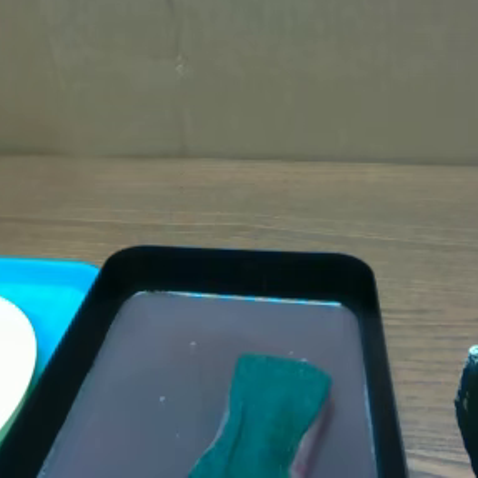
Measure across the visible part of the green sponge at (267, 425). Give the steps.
True size ≈ 4.6 cm
Edges: (226, 412), (312, 441)
Size in pixels = √((312 - 226)² + (441 - 412)²) = 91 px
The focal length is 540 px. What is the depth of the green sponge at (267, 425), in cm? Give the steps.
Depth = focal length × true size / size in pixels = 540 × 4.6 / 91 = 27.3 cm
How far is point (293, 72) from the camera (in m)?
0.572
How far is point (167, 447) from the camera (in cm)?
28.7
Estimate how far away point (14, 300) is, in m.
0.413
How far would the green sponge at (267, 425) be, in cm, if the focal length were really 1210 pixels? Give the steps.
Depth = focal length × true size / size in pixels = 1210 × 4.6 / 91 = 61.2 cm
